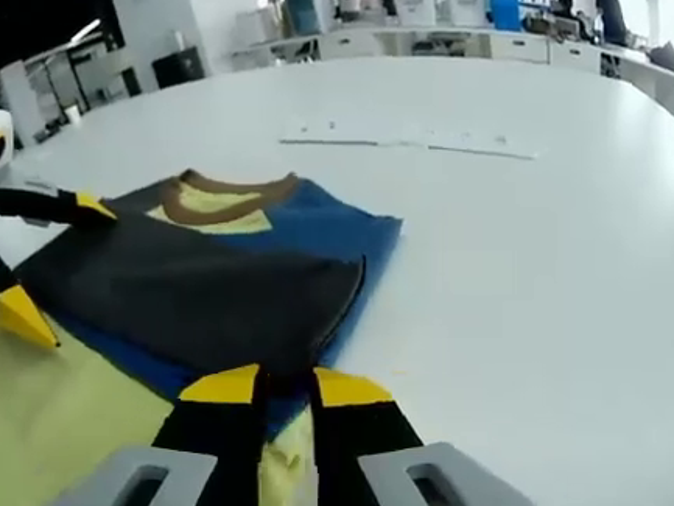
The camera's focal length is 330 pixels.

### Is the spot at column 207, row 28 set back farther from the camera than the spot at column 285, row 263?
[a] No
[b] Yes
b

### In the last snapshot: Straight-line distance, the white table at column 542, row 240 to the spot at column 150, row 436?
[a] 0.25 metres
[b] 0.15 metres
a

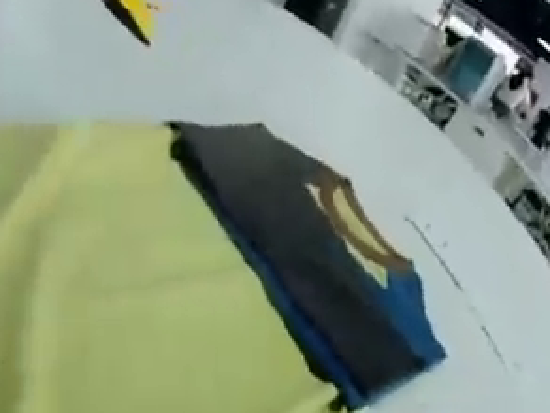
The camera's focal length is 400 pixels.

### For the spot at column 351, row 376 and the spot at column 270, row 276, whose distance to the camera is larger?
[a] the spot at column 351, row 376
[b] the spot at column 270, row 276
b

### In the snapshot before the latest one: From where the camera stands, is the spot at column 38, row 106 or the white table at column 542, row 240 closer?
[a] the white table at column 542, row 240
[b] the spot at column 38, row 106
a

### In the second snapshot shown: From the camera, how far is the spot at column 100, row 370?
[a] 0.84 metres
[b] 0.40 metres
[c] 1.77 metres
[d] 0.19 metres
d

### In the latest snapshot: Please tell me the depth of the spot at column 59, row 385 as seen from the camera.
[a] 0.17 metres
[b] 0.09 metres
a

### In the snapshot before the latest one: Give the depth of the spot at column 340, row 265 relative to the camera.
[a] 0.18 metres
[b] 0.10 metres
a

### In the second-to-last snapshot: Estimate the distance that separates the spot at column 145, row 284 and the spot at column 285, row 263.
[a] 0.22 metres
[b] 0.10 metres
b

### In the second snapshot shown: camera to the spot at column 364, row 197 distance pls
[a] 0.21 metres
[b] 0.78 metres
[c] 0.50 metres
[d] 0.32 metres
c

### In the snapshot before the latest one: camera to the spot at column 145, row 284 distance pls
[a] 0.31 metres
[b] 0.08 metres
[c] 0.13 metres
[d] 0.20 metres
d

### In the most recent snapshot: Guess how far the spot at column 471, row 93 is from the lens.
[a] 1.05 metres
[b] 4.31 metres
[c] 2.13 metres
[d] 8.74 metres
c

